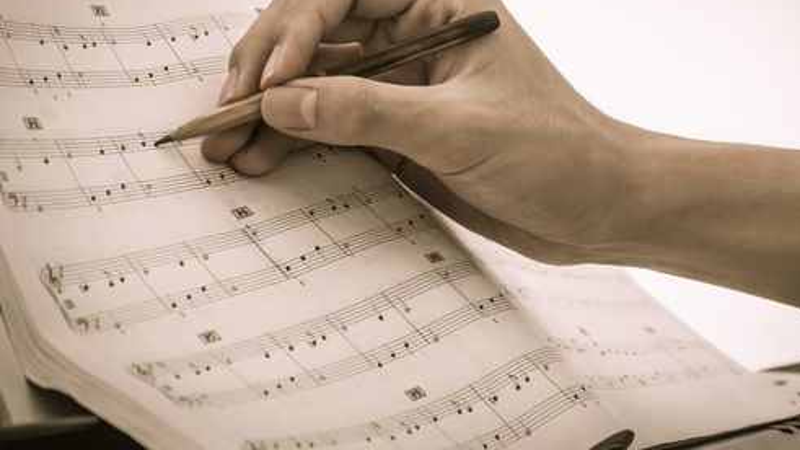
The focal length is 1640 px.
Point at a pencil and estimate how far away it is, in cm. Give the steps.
Location: (347, 69)
Edge pixels: (155, 144), (497, 17)
Span in pixels = √((497 - 155)² + (144 - 17)²) = 365 px
True span ≈ 13.0 cm
Depth = focal length × true span / span in pixels = 1640 × 13.0 / 365 = 58.4 cm
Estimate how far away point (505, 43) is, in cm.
59.9
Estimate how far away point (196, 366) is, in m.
0.504
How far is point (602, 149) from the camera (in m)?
0.605
